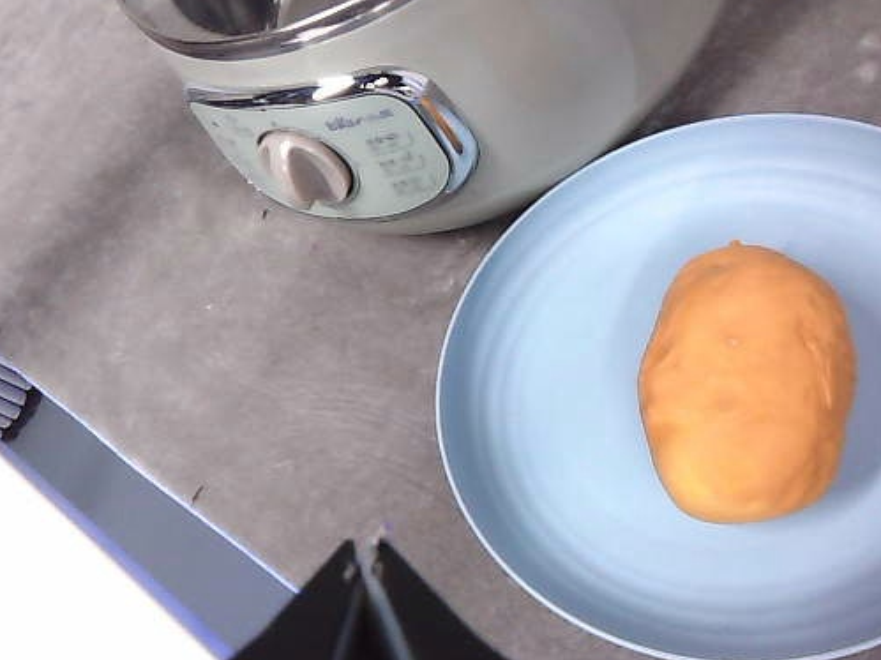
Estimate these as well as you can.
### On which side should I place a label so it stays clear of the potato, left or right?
left

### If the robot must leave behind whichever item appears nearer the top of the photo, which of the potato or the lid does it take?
the potato

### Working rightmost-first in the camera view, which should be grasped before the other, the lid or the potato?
the potato

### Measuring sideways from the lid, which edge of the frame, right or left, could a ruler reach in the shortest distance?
left

